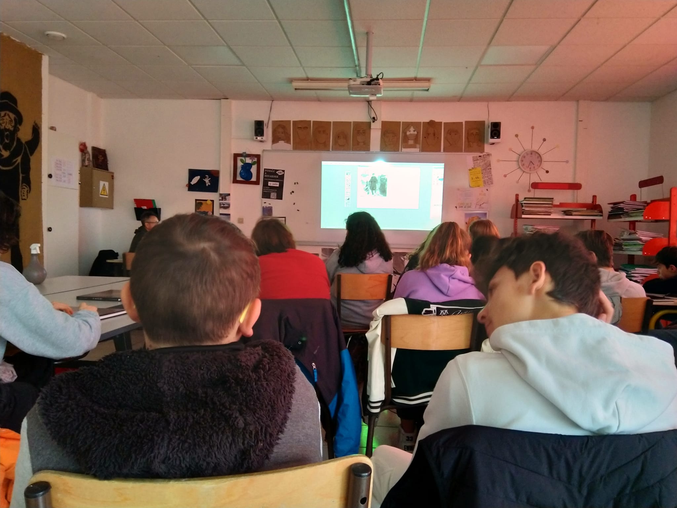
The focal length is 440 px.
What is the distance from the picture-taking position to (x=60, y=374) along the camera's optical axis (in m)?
0.60

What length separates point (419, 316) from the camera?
5.37 ft

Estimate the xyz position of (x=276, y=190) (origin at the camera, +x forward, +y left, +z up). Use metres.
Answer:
(5.21, 0.74, 0.76)

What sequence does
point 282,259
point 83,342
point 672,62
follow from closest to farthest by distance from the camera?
1. point 83,342
2. point 282,259
3. point 672,62

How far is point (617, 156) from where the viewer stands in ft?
15.8

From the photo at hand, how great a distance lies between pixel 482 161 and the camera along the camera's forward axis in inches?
195

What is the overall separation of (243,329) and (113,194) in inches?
208

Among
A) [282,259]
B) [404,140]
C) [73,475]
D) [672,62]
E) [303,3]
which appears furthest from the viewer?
[404,140]

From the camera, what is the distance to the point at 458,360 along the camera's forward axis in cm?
73

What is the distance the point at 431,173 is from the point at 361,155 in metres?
0.84

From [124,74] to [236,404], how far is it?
478 cm

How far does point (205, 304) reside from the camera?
2.32 feet

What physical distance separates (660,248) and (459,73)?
2.38 metres

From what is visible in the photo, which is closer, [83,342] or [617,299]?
[83,342]

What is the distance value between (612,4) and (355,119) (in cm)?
273

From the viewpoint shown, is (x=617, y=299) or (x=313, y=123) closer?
(x=617, y=299)

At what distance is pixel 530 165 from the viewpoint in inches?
193

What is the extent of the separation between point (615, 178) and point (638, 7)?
7.74 ft

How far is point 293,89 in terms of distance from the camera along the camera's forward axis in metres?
4.75

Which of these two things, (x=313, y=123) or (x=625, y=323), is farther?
(x=313, y=123)

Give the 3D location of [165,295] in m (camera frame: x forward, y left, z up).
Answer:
(0.70, 0.28, -0.07)

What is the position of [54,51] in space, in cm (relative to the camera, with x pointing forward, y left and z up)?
(390, 255, 181)

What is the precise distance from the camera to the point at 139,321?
720 millimetres
